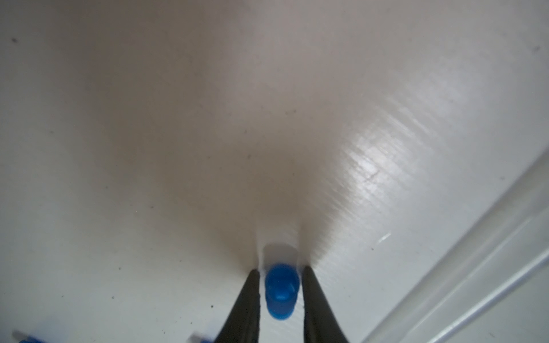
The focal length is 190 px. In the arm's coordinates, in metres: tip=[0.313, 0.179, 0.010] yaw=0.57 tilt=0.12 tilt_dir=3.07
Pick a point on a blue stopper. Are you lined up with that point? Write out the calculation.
Blue stopper: at (283, 277)
Going straight down, the gripper lands at: (280, 277)
Error right in the picture ≈ 0.002 m
Error up in the picture ≈ 0.008 m
Picture right, in the arm's axes = (cos(yaw), sin(yaw)) = (cos(0.57), sin(0.57)) = (0.842, 0.540)
Picture up, in the arm's axes = (-sin(yaw), cos(yaw)) = (-0.540, 0.842)
Move = error right × picture right + error up × picture up = 0.002 × (0.842, 0.540) + 0.008 × (-0.540, 0.842) = (-0.003, 0.008) m
Goal = tip + move = (0.313, 0.179) + (-0.003, 0.008) = (0.310, 0.187) m
Length of the move = √((-0.003)² + 0.008²) = 0.009 m
Lined up (within 0.02 m)? 0.009 < 0.02, so yes
